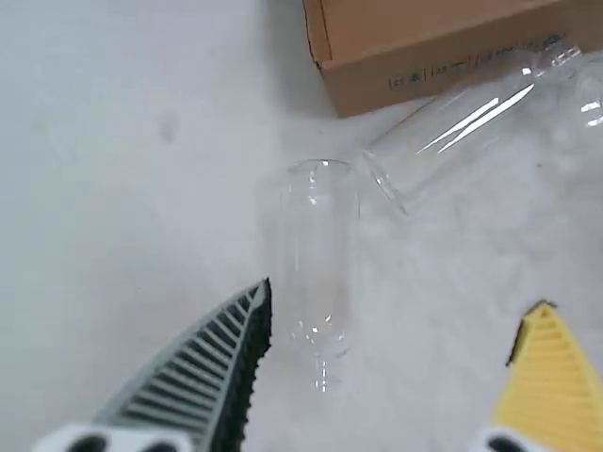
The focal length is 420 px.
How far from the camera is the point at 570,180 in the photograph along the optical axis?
21.1 cm

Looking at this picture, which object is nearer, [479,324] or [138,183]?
[479,324]

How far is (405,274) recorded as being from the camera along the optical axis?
0.229 metres

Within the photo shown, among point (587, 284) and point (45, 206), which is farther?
point (45, 206)

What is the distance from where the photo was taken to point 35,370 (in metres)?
0.296

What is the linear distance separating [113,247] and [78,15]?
23.5 cm

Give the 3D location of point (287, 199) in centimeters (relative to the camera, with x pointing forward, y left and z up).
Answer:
(26.8, 1.0, 1.7)

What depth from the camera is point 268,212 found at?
0.270 m

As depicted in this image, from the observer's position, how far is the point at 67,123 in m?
0.357

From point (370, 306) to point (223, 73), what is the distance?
0.202 metres

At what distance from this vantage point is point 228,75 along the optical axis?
0.313m

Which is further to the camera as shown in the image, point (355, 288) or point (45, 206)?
point (45, 206)

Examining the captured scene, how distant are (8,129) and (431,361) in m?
0.398

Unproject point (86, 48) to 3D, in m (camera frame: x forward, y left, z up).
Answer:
(0.375, 0.191, 0.156)

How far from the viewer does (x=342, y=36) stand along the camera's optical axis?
291 millimetres

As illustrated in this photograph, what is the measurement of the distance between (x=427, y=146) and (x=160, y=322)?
19.5 cm

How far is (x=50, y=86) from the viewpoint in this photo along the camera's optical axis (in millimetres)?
377

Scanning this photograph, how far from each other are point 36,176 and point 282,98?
21.9cm

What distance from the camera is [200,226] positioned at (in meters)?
0.281

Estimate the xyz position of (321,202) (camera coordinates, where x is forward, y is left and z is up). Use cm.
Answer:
(25.9, -1.1, 1.4)

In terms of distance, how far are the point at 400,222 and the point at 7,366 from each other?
0.296 meters
